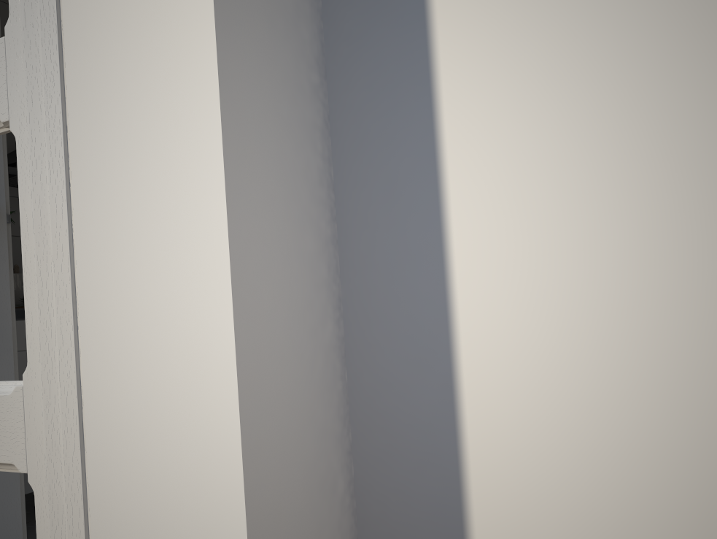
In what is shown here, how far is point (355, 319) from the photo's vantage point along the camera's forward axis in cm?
76

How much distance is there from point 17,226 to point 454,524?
121 inches

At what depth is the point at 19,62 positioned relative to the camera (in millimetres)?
811

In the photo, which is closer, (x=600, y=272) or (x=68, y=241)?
(x=600, y=272)

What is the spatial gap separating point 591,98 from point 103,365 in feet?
1.83

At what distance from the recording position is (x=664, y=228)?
615mm

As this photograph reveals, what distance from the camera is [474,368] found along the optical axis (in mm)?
693

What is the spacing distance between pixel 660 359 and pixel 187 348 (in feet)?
1.47

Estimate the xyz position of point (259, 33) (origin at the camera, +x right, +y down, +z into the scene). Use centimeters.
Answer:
(-10, -24, 67)

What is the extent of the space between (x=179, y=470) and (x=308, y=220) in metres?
0.29

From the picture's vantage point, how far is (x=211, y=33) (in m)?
0.60

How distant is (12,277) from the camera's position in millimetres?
1707

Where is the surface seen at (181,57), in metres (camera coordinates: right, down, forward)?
(-0.17, -0.20, 0.62)

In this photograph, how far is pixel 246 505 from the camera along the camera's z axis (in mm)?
571

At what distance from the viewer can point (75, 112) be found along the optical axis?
2.24 feet

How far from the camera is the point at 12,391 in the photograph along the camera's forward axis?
81 cm

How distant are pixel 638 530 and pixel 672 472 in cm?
7

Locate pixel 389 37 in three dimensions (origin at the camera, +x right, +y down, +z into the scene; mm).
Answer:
(35, -265, 752)

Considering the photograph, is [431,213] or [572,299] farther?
[431,213]

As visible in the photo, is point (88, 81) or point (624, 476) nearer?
point (624, 476)

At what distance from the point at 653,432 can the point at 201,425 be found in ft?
1.40
